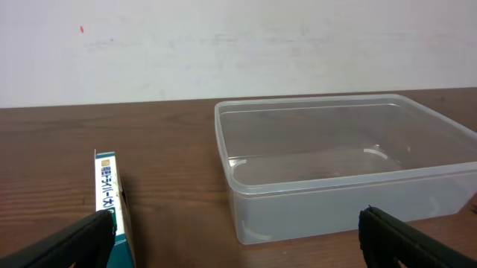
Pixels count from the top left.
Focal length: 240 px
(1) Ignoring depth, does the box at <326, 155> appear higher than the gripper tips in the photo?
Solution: yes
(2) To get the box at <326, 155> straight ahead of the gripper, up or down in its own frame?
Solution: down
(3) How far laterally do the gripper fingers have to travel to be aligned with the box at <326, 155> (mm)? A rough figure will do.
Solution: 148 mm to the right
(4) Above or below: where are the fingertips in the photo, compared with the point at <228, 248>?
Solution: above
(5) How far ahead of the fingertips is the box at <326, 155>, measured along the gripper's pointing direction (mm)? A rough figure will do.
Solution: 288 mm
